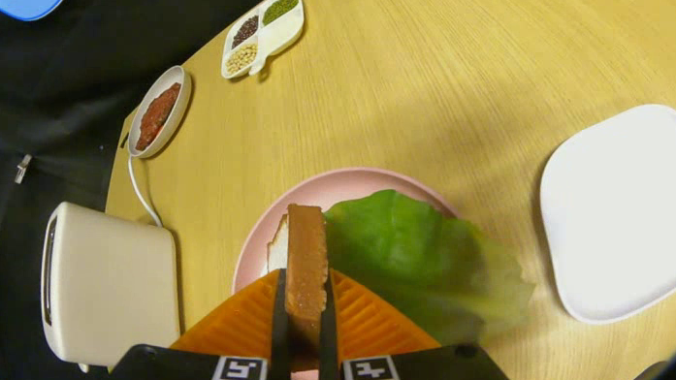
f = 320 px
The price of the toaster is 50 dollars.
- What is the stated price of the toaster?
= The stated price of the toaster is 50 dollars.
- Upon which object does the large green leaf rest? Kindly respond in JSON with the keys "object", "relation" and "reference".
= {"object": "green leaf", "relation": "on", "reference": "pink plate"}
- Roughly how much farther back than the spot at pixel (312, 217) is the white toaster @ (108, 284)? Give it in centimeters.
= 9.4
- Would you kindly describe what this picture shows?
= An orange-fingered gripper holds a brown-edged slice of food above a plate with a green leaf, on a wooden table that also bears a toaster and several dishes.
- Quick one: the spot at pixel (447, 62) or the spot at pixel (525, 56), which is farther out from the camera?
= spot at pixel (447, 62)
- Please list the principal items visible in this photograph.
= Plates, toaster, green leaf, bread, small dishes, gripper
